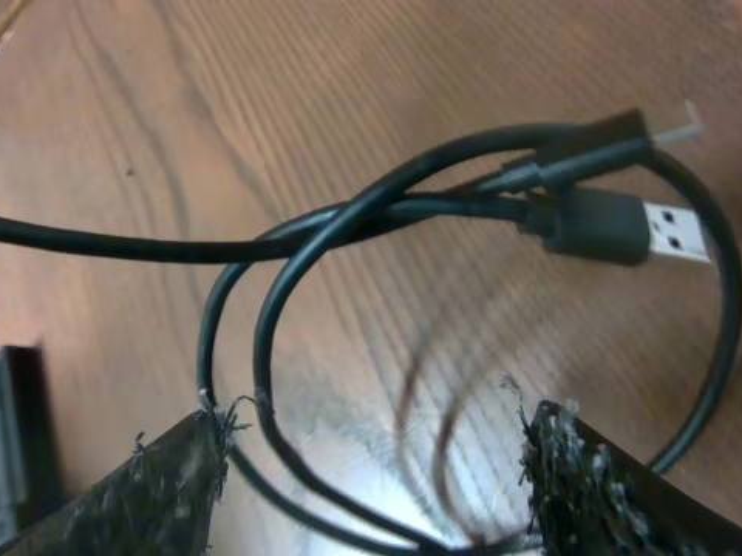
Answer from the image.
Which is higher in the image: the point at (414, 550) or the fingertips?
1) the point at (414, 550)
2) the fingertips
2
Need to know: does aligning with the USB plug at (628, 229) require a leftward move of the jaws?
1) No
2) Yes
1
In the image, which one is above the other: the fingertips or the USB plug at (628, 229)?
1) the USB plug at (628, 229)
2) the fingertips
1
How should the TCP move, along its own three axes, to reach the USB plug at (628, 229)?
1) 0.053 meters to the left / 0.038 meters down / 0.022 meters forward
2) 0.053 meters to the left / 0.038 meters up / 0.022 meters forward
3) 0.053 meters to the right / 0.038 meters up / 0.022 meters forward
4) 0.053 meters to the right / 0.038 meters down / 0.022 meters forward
3
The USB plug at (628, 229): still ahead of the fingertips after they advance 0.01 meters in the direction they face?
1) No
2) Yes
2
